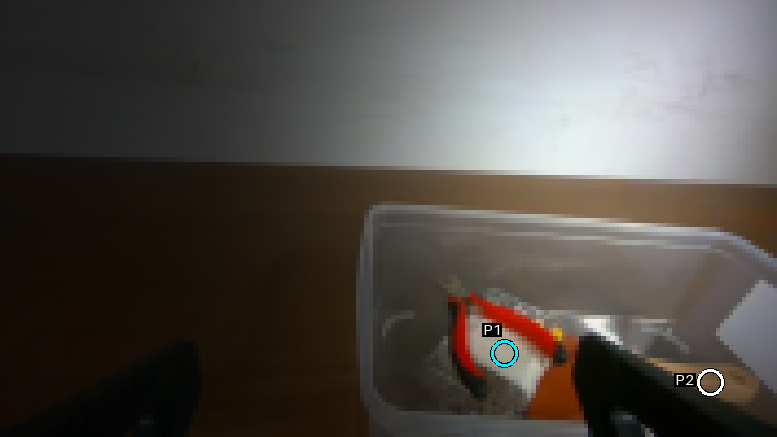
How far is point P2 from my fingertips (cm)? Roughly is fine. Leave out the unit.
32

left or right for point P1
right

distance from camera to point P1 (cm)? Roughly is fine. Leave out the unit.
27

